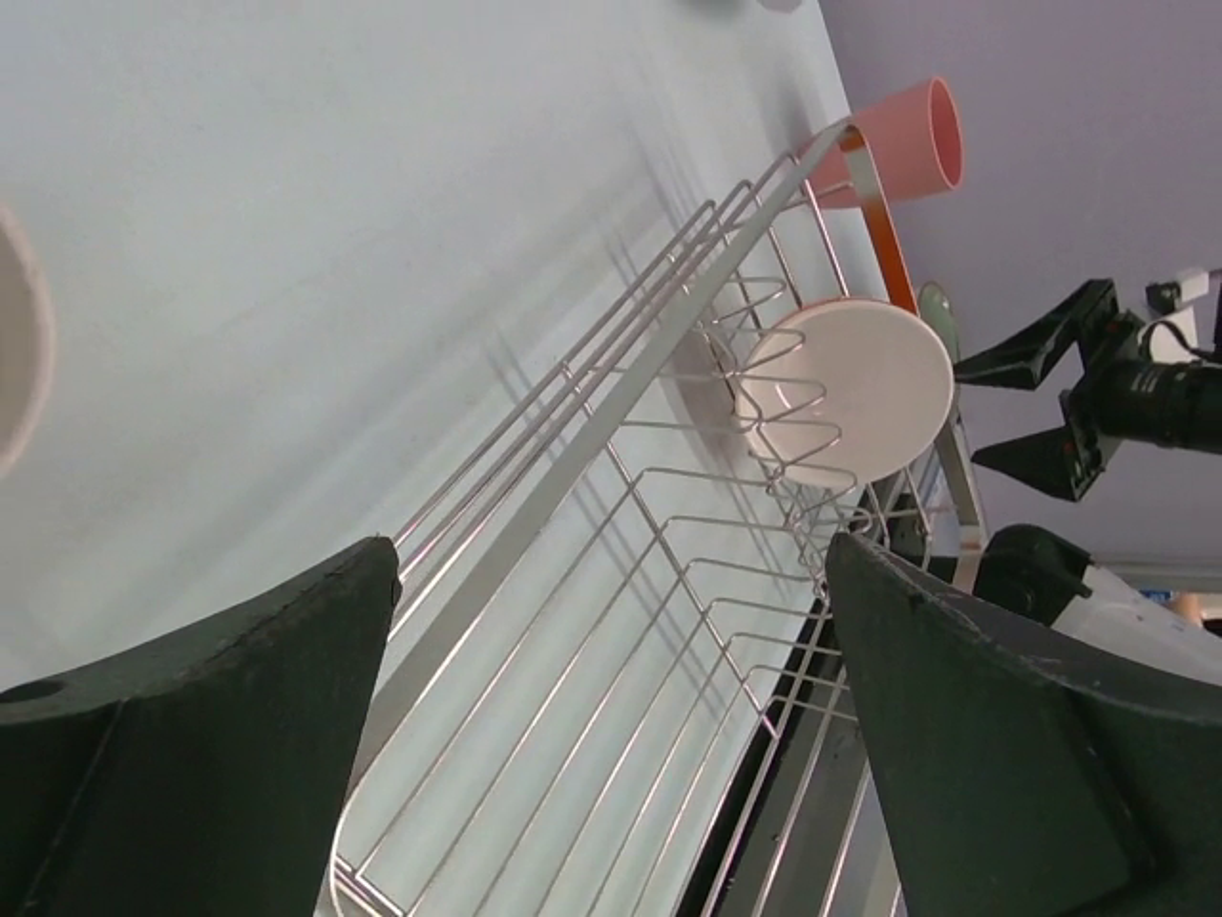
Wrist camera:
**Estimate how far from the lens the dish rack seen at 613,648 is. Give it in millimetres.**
390 mm

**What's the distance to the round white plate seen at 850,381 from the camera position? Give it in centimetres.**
40.4 cm

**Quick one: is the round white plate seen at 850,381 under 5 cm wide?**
nope

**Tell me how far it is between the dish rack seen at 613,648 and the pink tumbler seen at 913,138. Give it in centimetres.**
40.1 cm

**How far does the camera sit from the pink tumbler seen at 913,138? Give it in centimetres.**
51.1 cm

